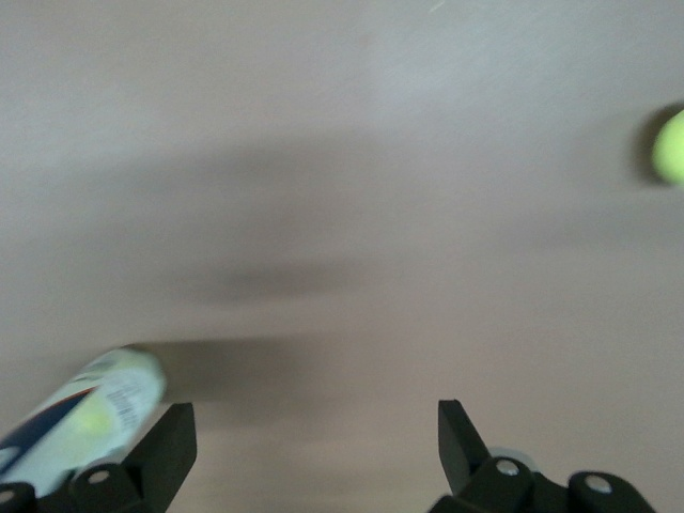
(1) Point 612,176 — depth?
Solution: 34.9 centimeters or so.
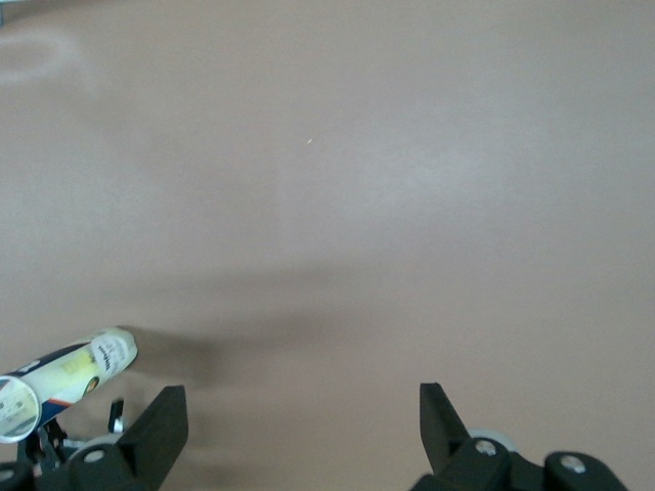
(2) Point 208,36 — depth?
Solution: 58.9 centimeters or so.
